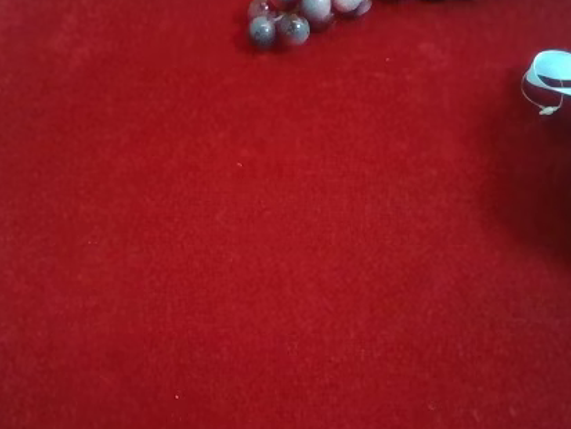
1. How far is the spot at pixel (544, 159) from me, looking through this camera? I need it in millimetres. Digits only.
475
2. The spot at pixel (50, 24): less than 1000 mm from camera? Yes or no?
Yes.
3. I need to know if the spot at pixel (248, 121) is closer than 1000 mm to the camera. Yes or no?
Yes.
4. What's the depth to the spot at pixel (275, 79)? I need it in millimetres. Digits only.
490
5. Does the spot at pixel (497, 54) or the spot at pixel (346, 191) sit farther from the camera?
spot at pixel (497, 54)
